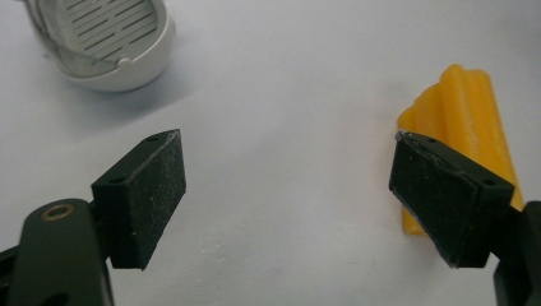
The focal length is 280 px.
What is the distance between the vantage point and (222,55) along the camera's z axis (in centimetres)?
25.7

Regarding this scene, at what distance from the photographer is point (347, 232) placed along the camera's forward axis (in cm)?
19.8

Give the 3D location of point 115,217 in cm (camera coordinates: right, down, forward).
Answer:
(-4.0, 1.7, 7.1)

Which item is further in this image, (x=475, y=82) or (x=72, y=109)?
(x=72, y=109)

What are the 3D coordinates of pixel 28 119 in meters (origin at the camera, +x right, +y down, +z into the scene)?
(-0.183, -0.026, 0.207)

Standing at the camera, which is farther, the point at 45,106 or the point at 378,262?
the point at 45,106

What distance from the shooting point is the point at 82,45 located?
0.680 feet

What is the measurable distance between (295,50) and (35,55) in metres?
0.226

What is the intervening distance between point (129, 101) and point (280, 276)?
178 mm

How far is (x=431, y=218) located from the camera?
0.084 m

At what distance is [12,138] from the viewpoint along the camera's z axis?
20.0 cm

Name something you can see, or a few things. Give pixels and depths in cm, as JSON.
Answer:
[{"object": "dish", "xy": [101, 38], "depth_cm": 20.8}, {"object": "block", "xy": [462, 120], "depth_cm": 17.0}]

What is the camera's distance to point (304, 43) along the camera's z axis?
10.80 inches

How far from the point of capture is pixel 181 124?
0.727 feet

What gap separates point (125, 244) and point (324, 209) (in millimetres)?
152

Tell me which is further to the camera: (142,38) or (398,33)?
(398,33)

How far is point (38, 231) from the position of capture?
0.062 meters

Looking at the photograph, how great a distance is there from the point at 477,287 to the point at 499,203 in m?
0.173
